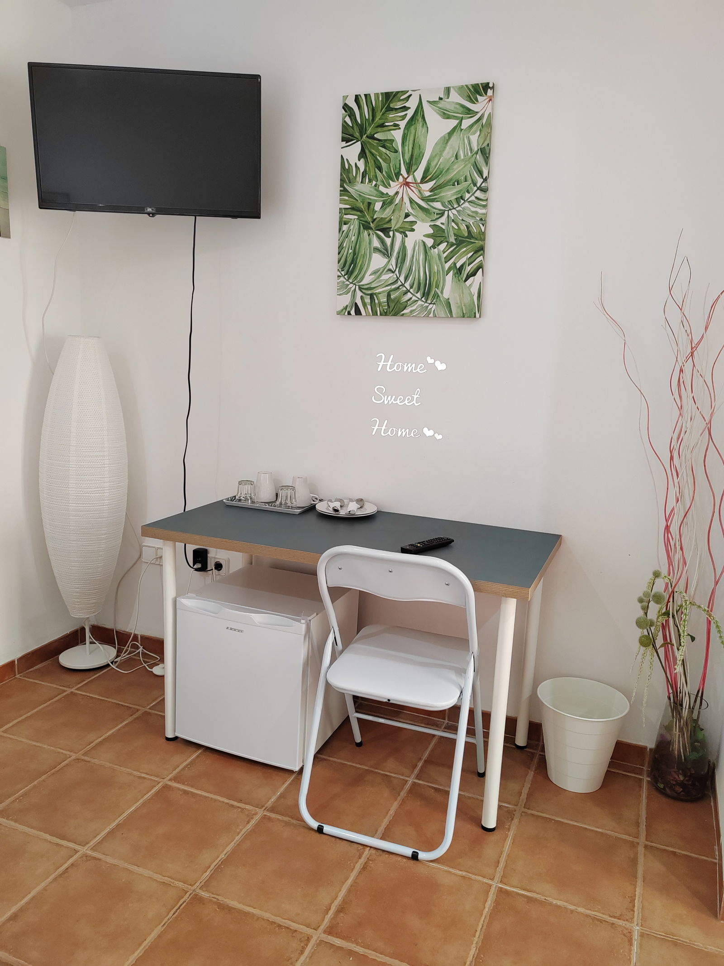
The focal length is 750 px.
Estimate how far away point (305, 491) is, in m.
2.660
